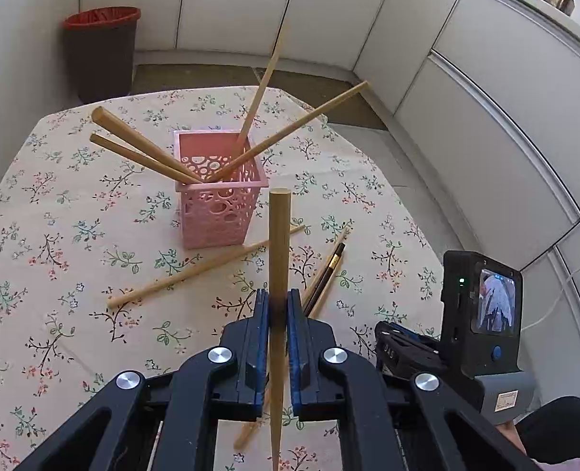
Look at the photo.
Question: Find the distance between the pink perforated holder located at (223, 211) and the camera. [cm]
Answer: 26.1 cm

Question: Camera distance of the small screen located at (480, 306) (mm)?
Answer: 162 mm

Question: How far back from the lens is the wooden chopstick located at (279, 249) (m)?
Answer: 0.101 m

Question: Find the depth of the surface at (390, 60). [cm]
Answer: 98.4 cm

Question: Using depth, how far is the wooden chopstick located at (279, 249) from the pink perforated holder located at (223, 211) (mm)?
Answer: 172 mm

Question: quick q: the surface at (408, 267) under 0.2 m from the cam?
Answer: no

